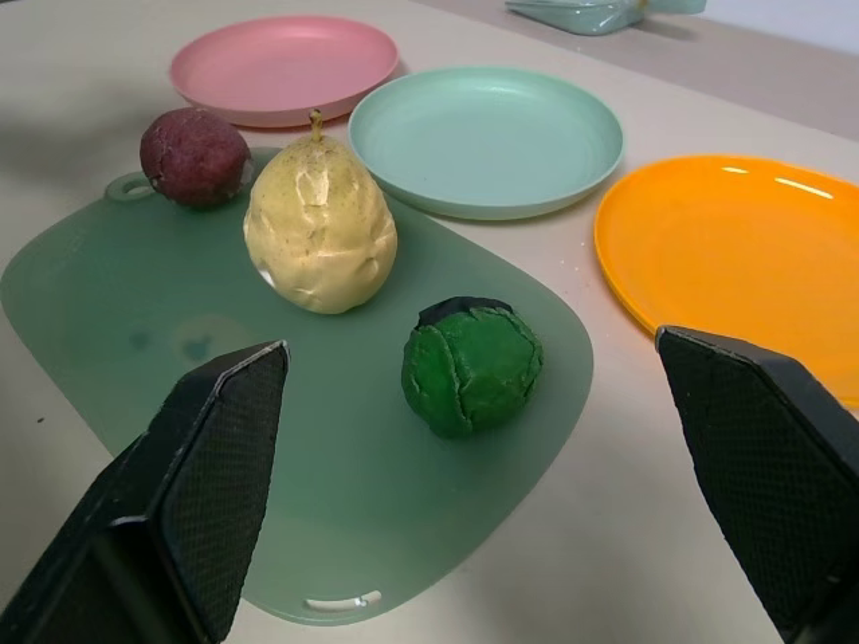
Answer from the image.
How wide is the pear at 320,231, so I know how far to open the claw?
0.067 metres
